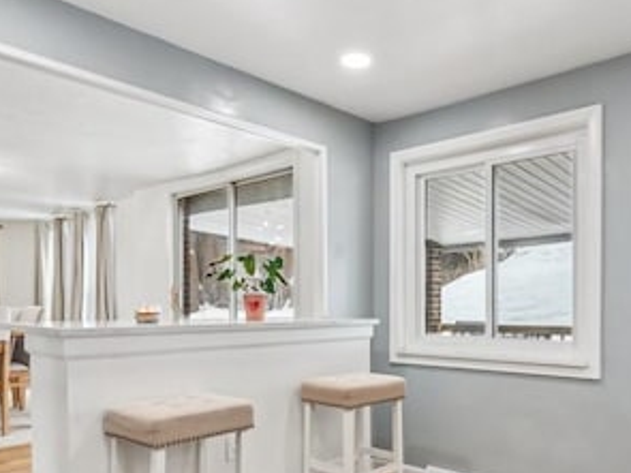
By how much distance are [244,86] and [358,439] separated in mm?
1972

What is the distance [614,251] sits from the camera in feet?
8.87

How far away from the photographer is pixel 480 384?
10.4 ft

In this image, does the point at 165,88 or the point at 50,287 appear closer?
the point at 165,88

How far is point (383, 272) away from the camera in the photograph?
376 centimetres

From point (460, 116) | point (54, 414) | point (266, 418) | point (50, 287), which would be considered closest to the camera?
point (54, 414)

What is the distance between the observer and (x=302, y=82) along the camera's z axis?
10.7 feet

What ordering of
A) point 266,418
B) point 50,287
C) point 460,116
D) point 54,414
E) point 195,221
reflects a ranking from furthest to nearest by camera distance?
point 50,287 > point 195,221 > point 460,116 > point 266,418 > point 54,414

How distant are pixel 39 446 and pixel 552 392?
7.81 feet

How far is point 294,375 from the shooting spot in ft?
9.41

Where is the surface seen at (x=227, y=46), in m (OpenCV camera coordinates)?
(-0.39, -0.86, 2.86)

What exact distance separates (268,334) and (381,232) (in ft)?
4.33

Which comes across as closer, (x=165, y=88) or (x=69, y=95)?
(x=165, y=88)

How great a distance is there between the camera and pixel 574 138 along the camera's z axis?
297 cm

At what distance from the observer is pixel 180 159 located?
16.2ft

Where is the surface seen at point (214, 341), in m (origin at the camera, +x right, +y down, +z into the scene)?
(-0.43, 0.47, 2.56)

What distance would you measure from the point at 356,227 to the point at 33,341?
2.01 m

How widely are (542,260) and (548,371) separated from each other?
61 cm

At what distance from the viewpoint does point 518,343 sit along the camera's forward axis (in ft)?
10.2

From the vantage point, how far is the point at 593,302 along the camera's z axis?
275 cm

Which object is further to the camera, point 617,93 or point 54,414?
point 617,93

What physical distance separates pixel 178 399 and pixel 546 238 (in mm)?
2059

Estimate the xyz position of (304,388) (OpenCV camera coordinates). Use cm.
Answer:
(-4, 76, 281)
